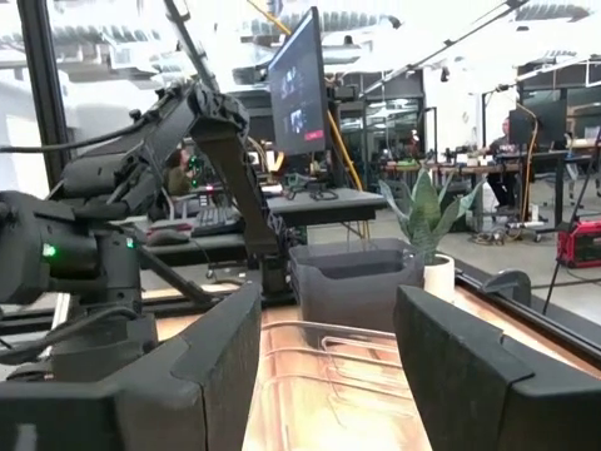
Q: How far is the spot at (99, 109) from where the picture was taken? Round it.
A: Around 484 cm.
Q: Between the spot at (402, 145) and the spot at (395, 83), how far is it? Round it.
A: Around 86 cm.
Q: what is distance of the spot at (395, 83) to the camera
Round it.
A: Around 554 cm.
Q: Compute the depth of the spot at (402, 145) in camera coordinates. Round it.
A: Around 554 cm.
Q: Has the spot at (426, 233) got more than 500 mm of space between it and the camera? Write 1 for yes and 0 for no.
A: 1
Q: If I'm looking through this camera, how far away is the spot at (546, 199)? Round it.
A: Around 511 cm.
